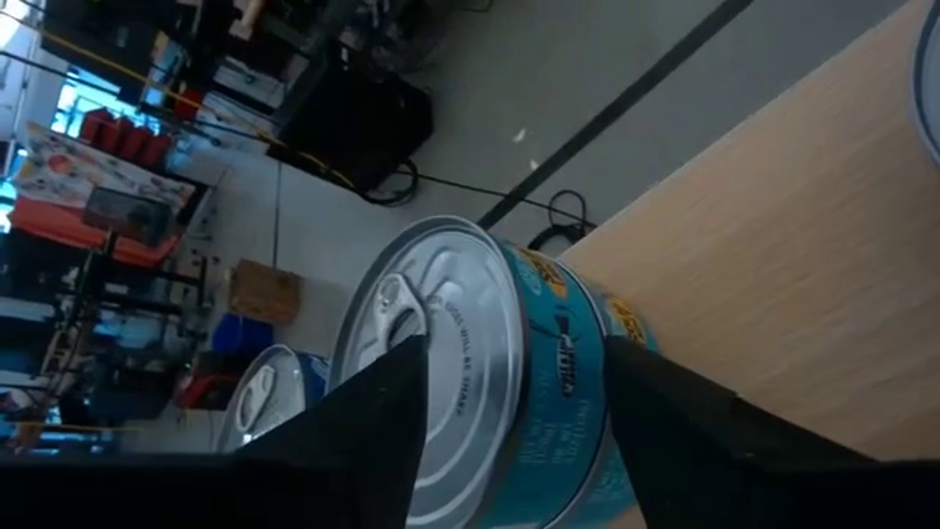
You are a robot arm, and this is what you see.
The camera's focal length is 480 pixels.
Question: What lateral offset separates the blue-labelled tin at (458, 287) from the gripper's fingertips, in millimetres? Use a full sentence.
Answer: The left/right gap between the gripper fingers and the blue-labelled tin at (458, 287) measures 14 mm left.

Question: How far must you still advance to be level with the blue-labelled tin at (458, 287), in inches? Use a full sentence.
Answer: Moving straight along its axis, the tool tip reaches the level of the blue-labelled tin at (458, 287) after 0.6 in.

